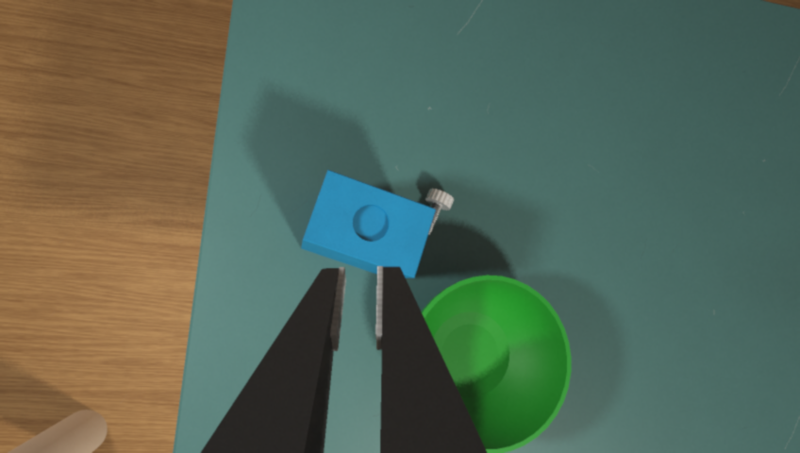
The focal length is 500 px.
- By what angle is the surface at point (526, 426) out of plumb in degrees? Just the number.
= 14
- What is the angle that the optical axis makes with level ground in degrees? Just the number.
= 77
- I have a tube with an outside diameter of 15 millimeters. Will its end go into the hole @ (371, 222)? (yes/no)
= Yes.
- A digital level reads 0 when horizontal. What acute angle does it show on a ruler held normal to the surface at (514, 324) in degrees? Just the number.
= 45
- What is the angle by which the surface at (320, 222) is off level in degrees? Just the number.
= 0
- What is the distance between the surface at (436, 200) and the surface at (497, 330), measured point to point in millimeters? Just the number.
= 106
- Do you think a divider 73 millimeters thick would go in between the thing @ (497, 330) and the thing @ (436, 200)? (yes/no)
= No.
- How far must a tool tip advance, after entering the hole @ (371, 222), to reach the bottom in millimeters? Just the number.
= 3
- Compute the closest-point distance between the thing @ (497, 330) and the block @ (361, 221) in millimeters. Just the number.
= 23
